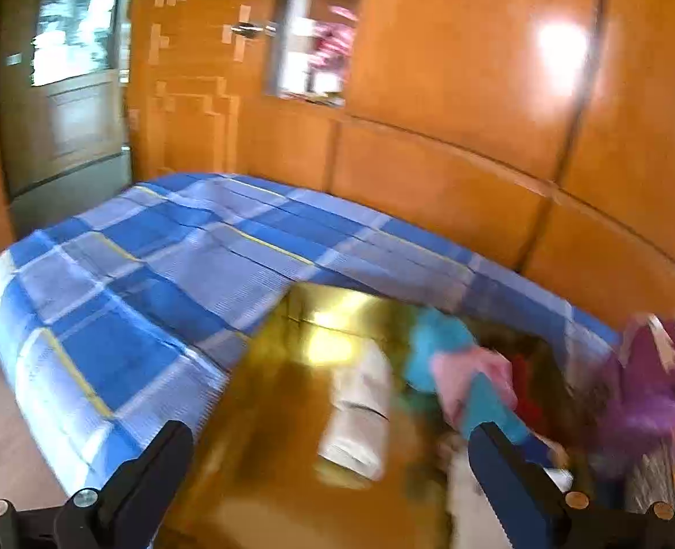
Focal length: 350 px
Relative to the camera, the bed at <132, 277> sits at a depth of 15.1 inches.
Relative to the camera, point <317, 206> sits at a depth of 24.7 inches.
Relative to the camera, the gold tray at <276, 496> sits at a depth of 8.1 inches.
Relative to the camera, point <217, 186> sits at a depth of 26.1 inches.
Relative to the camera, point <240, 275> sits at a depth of 16.6 inches.
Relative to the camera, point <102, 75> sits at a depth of 92.4 inches.
